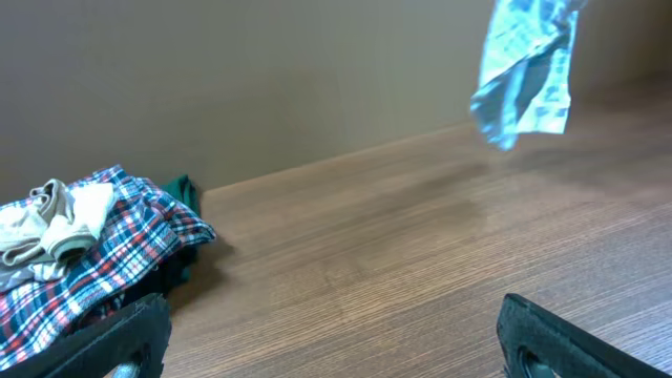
Input: how much to nudge the hand left or right for the striped cloth at (x=152, y=225)
Output: left by 18.4 centimetres
Input: Measured only along the gripper's pointing direction, how far away from the fingertips is the striped cloth at (x=152, y=225)?
Output: 21.9 centimetres
